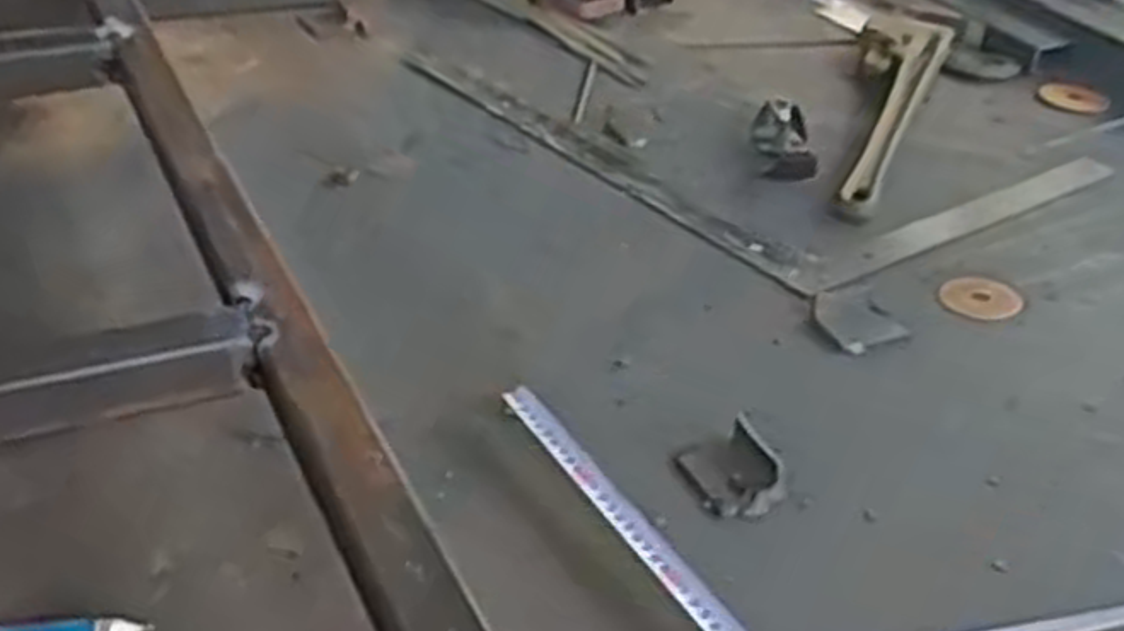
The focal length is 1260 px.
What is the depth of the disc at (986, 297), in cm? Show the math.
Edges: (937, 289), (1024, 309)
Actual span ≈ 7.0 cm
Span in pixels = sqrt((1024 - 937)^2 + (309 - 289)^2) = 89 px
Depth = focal length * actual span / span in pixels = 1260 * 7.0 / 89 = 99.1 cm
